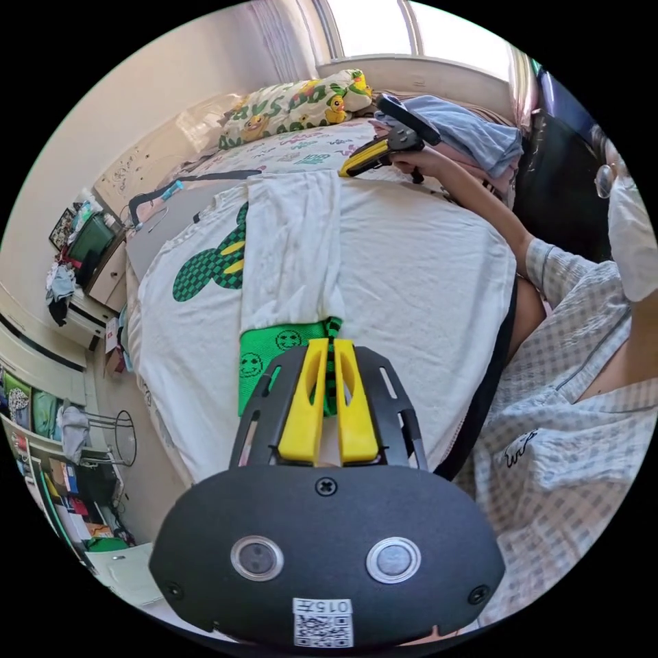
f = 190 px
Need depth of the spot at 381,234 from the camera. 30.4 centimeters.
At what distance from the camera does the spot at 160,375 appear? 28.1 centimeters.
what is distance of the spot at 267,191 to the camera 41.5 centimeters.
In three-dimensional space, how far apart are the spot at 160,375 and the spot at 323,275? 36.3 centimeters.
Estimate the distance that separates the spot at 381,234 and the spot at 204,367. 37.1 centimeters.
From the spot at 204,373, how far is the spot at 244,327? 10.0 centimeters.
The spot at 204,367 is less than 50 centimeters from camera, true? Yes or no? Yes.
In this picture, how far from the camera is the spot at 244,327? 27.2 centimeters.
